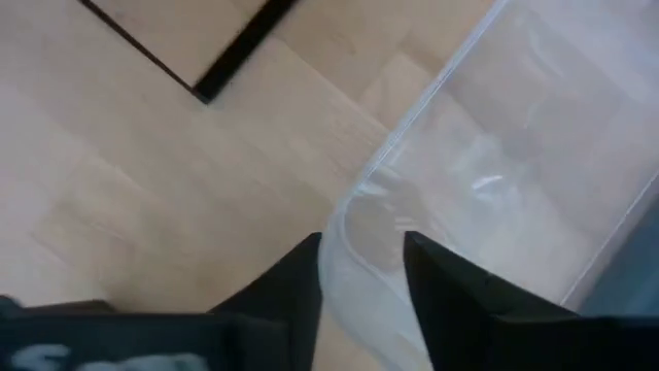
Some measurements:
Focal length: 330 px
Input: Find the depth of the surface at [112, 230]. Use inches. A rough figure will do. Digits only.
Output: 6
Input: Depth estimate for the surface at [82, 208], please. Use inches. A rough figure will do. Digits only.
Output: 6
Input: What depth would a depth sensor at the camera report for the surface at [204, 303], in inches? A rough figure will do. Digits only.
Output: 6
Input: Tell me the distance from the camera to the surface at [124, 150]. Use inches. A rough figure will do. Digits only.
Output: 6
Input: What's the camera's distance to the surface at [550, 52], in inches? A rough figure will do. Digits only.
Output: 6
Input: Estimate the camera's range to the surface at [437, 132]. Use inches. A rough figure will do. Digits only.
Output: 6
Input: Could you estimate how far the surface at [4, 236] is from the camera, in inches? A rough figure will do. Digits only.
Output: 6
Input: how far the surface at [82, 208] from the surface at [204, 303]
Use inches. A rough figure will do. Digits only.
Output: 3
